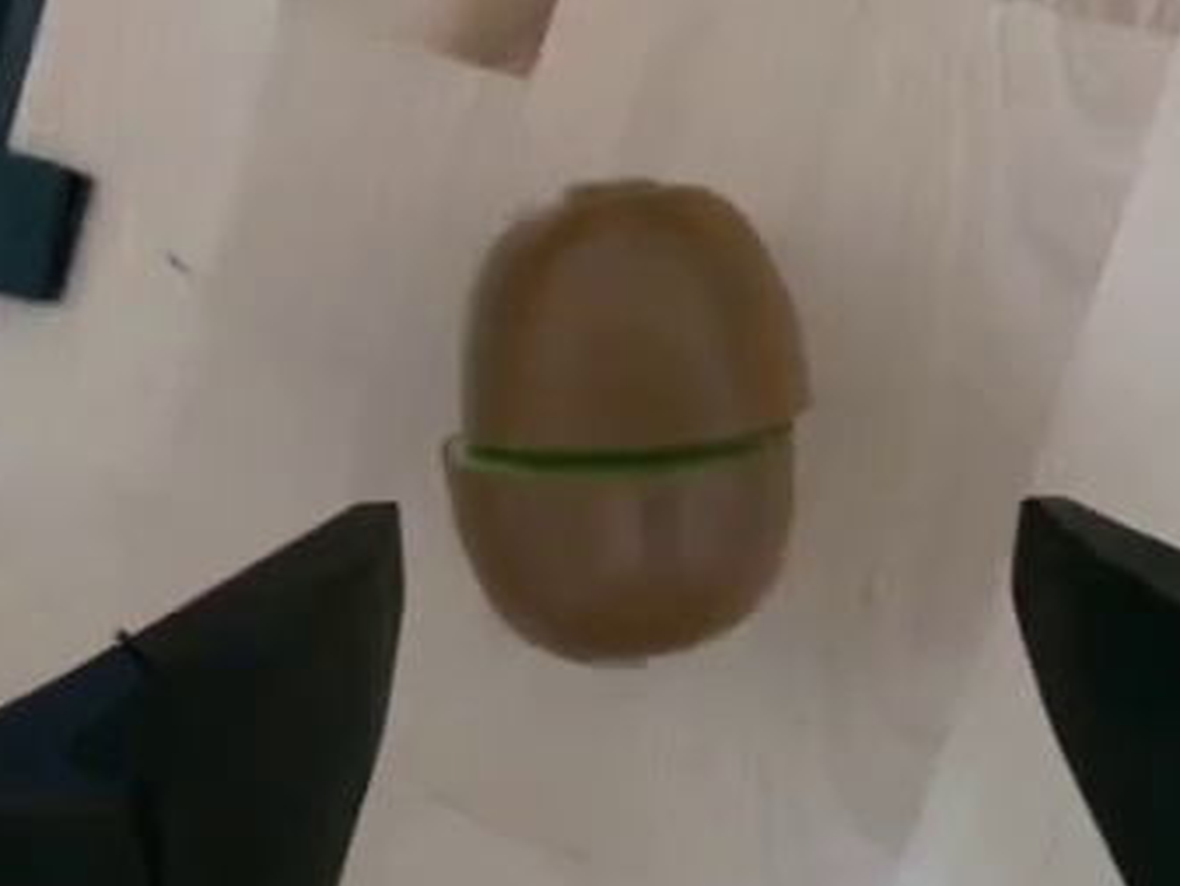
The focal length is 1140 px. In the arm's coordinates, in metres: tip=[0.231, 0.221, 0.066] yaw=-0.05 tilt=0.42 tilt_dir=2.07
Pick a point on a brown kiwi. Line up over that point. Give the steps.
Brown kiwi: pixel (635, 386)
Spot straight below the gripper: (740, 503)
Gap right in the picture ≈ -0.013 m
Gap up in the picture ≈ 0.014 m
Picture right, in the arm's axes = (cos(yaw), sin(yaw)) = (cos(-0.05), sin(-0.05)) = (0.999, -0.050)
Picture up, in the arm's axes = (-sin(yaw), cos(yaw)) = (0.050, 0.999)
Move = gap right × picture right + gap up × picture up = -0.013 × (0.999, -0.050) + 0.014 × (0.050, 0.999) = (-0.012, 0.015) m
Target = tip + move = (0.231, 0.221) + (-0.012, 0.015) = (0.219, 0.236) m
Length of the move = √((-0.012)² + 0.015²) = 0.019 m
Lined up before the move (within 0.02 m)? 0.019 < 0.02, so yes
